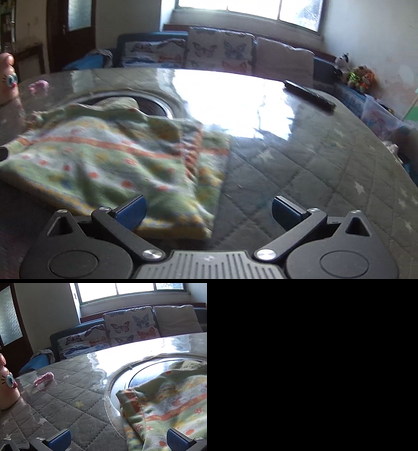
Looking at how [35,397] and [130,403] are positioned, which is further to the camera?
[35,397]

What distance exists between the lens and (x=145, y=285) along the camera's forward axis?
94.94 inches

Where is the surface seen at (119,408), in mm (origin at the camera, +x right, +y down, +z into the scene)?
(25, 66, 228)

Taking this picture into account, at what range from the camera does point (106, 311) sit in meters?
2.17

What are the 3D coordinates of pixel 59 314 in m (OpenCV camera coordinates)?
(-0.604, -0.728, 1.859)

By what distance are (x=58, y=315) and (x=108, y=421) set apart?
6.361 feet

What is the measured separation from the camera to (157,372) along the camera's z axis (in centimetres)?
30.8

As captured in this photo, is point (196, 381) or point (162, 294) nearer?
point (196, 381)

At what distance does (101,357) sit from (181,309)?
1698 millimetres

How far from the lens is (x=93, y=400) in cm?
26.7

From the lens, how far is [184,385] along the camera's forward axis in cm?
20.5

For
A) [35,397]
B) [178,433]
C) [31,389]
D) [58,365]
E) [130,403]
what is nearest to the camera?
[178,433]

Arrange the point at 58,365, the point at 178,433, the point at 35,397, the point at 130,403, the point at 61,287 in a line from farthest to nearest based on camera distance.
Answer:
the point at 61,287 → the point at 58,365 → the point at 35,397 → the point at 130,403 → the point at 178,433

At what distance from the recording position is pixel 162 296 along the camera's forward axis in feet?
7.73

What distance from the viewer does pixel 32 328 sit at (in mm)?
1887

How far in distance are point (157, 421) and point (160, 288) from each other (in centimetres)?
293.9

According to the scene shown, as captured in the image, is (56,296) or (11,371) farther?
(11,371)

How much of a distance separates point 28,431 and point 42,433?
0.04 m

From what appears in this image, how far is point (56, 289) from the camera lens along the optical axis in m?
1.74

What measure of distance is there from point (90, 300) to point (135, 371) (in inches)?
97.04

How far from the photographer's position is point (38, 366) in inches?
52.80

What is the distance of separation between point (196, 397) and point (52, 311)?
2029 millimetres

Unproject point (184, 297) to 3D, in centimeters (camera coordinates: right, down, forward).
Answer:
(149.3, -143.7, 234.4)
